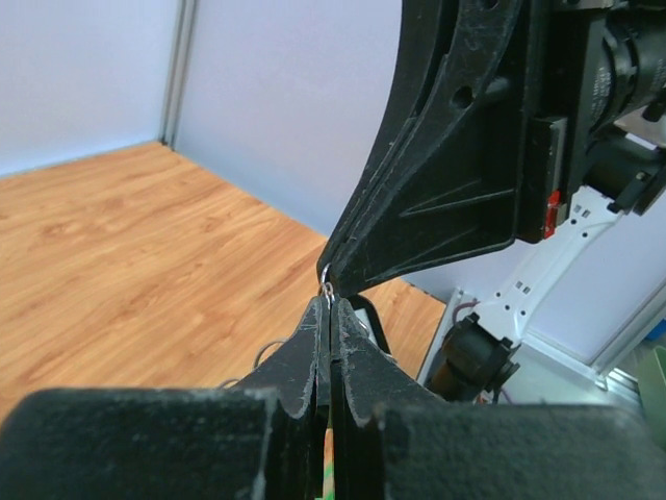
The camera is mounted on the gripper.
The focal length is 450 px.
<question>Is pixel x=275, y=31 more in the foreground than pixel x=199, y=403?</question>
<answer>no</answer>
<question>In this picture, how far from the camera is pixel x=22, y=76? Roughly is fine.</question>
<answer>Maybe 68 cm.</answer>
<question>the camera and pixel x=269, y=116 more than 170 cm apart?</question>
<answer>no</answer>
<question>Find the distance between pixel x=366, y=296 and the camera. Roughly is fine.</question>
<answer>78 cm.</answer>
